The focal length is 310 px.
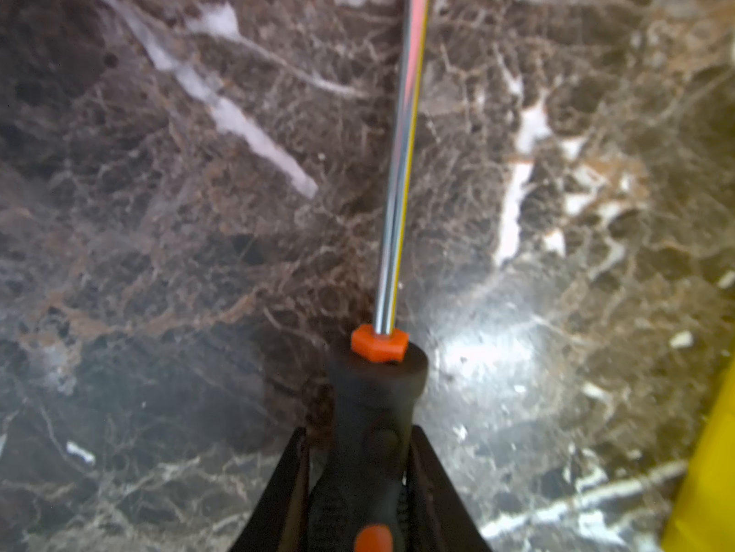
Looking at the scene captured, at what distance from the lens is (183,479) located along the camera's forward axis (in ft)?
0.33

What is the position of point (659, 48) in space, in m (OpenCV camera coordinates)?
(0.069, -0.051, 0.074)

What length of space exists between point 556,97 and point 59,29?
0.389 feet

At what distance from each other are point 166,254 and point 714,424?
0.17m

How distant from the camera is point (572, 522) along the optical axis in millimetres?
110

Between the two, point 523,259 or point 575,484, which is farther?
point 575,484

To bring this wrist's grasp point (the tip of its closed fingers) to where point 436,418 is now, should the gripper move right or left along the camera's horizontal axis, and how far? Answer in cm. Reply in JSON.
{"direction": "right", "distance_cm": 2.5}

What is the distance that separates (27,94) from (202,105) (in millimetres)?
42

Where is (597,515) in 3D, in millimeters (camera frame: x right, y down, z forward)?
(79, 76, 110)

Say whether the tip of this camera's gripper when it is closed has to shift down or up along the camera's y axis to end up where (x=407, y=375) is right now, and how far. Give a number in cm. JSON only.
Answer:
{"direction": "up", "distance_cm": 2.7}

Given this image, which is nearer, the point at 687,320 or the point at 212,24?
the point at 212,24

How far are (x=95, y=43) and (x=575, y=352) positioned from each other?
14.6 cm

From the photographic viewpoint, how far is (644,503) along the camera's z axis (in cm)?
10.9

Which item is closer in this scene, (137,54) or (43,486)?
(137,54)

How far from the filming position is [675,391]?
0.10m

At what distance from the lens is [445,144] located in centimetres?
7.8

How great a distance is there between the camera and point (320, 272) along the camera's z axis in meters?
0.09

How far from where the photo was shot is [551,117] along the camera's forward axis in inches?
3.03

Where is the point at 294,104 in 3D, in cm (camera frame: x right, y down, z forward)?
(-1.8, -3.9, 7.4)

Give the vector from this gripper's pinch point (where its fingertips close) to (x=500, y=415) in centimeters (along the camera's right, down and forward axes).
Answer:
(4.5, -0.8, 0.3)

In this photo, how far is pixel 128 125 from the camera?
0.07 m

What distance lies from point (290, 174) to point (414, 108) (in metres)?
0.03

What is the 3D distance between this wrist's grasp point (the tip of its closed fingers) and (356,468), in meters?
0.02

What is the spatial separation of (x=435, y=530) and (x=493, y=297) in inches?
2.10

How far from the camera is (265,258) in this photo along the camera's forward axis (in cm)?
8.3
